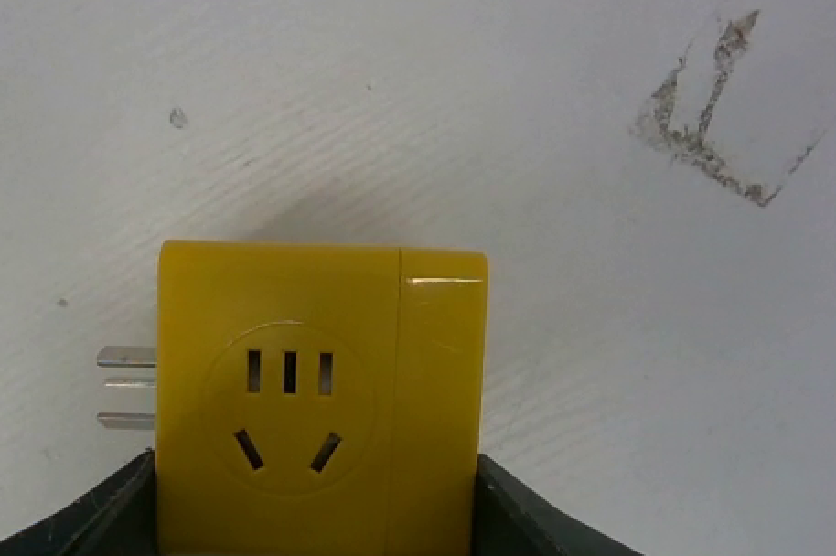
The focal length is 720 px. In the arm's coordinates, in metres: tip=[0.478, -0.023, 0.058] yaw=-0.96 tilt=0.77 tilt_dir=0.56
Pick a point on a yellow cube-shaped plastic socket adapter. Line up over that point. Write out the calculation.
Yellow cube-shaped plastic socket adapter: pixel (321, 366)
Going straight down, the gripper lands at: (315, 472)
Gap right in the image ≈ 0.000 m
Gap up in the image ≈ 0.024 m
Image right, in the arm's axes = (cos(yaw), sin(yaw)) = (cos(-0.96), sin(-0.96)) = (0.574, -0.819)
Image up, in the arm's axes = (-sin(yaw), cos(yaw)) = (0.819, 0.574)
Move = gap right × image right + gap up × image up = 0.000 × (0.574, -0.819) + 0.024 × (0.819, 0.574) = (0.020, 0.014) m
Target = tip + move = (0.478, -0.023) + (0.020, 0.014) = (0.498, -0.009) m
Distance to move = √(0.020² + 0.014²) = 0.024 m
Lined up before the move (within 0.02 m)? 0.024 ≥ 0.02, so no
